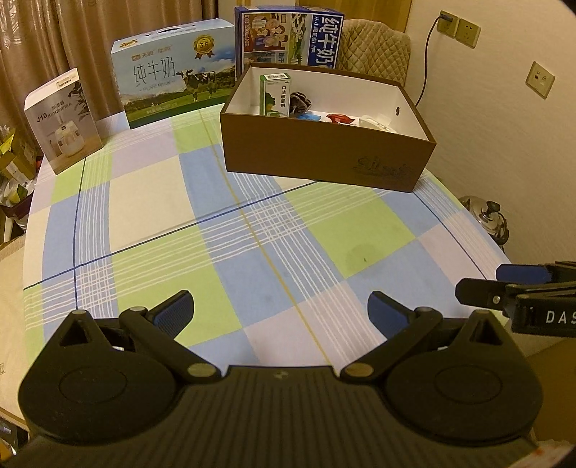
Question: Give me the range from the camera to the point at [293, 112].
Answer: 57 centimetres

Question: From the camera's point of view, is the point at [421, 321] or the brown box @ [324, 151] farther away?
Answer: the brown box @ [324, 151]

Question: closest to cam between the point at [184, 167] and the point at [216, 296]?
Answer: the point at [216, 296]

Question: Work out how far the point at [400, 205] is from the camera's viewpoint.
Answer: 44 centimetres

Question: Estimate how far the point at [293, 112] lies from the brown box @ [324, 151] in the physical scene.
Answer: 23 centimetres

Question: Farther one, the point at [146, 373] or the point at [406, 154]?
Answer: the point at [406, 154]

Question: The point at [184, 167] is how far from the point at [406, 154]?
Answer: 39 centimetres

